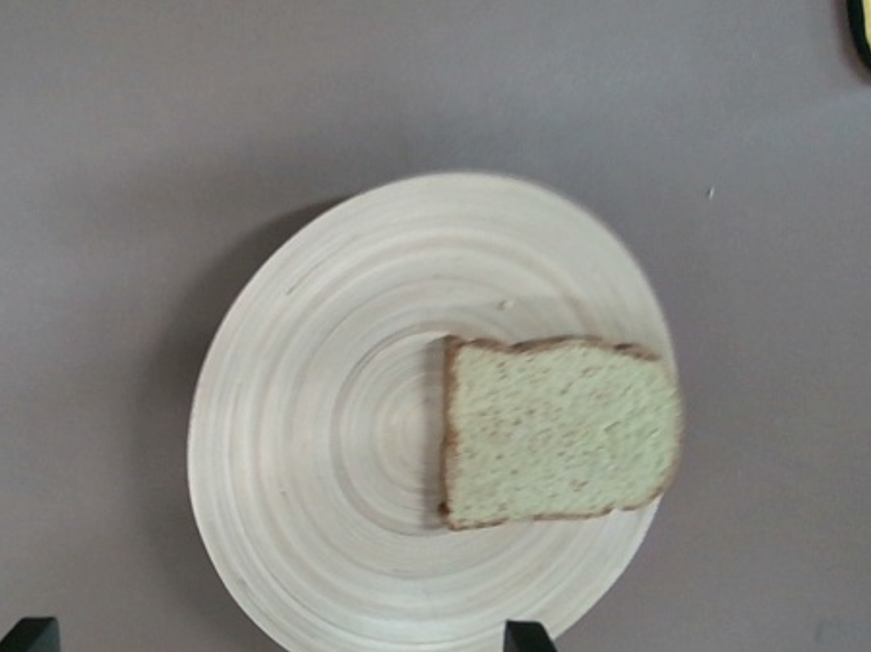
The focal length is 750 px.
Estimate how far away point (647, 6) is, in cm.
46.1
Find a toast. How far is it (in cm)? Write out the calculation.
Location: (558, 428)
Opposite edges: (444, 432), (680, 432)
Size in pixels = 680 - 444 = 236 px
Actual size ≈ 14.7 cm
Depth = focal length × actual size / size in pixels = 750 × 14.7 / 236 = 46.7 cm
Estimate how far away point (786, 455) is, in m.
0.56
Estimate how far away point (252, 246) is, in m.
0.42
